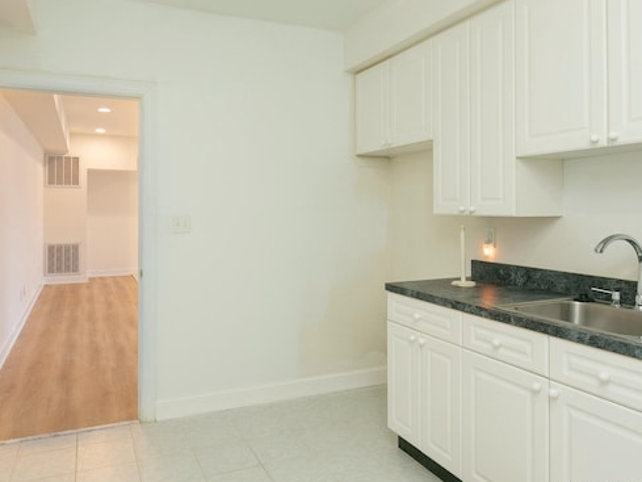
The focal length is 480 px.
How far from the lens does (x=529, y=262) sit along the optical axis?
268cm

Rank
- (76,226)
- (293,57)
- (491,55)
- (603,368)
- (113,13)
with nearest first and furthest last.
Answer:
1. (603,368)
2. (491,55)
3. (113,13)
4. (293,57)
5. (76,226)

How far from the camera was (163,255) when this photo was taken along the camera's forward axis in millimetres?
3028

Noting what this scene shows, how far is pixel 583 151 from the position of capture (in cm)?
213

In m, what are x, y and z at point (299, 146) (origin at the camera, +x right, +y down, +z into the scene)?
(-0.15, -0.67, 3.43)

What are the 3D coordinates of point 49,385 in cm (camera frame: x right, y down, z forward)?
(-207, 110, 360)

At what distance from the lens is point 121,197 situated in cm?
978

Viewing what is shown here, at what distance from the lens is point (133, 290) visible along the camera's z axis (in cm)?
793

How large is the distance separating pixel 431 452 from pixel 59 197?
27.5 feet

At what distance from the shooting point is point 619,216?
2.23 meters

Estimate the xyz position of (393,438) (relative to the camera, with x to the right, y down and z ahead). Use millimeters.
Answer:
(412, 1133, 2835)

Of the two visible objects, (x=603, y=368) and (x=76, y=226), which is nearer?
(x=603, y=368)

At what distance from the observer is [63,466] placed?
8.03 ft

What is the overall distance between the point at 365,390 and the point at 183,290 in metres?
1.55

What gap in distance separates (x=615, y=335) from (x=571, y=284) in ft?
2.90

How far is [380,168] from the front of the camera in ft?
12.2

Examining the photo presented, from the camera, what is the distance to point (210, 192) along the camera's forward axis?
3.15 metres

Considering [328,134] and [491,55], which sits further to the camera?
[328,134]

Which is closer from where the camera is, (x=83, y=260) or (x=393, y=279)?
(x=393, y=279)

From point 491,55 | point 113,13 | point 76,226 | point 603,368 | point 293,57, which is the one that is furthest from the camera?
point 76,226

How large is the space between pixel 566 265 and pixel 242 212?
1.95 meters

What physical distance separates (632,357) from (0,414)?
347cm

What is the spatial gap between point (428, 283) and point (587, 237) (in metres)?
0.79
